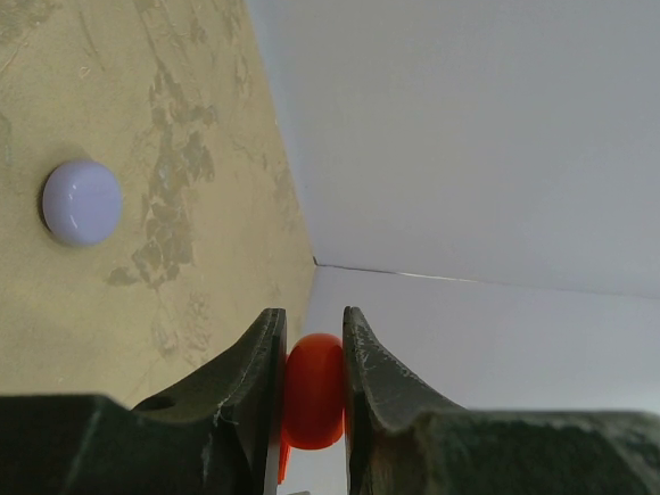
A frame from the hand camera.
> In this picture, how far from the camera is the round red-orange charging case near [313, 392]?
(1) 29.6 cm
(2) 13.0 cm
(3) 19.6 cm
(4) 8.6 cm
(2)
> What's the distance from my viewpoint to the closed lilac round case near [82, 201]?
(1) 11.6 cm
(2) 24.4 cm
(2)
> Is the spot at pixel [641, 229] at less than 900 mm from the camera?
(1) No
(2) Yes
(2)
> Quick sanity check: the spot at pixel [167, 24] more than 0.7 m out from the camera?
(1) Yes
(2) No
(2)
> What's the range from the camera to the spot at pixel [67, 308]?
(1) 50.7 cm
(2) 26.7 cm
(2)
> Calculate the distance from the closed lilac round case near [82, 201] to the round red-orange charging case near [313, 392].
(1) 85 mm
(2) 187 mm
(2)
